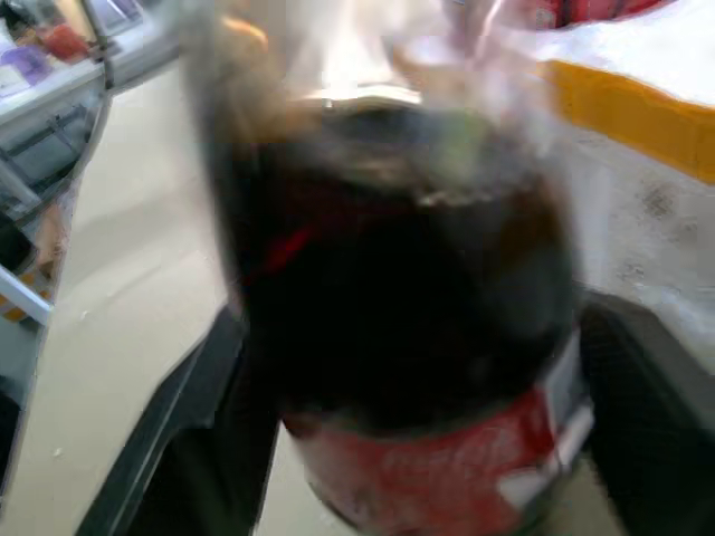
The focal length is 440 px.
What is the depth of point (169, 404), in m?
0.061
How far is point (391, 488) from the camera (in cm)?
6.3
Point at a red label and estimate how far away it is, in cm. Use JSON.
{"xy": [447, 469], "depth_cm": 6.0}
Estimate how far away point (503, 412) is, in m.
0.059
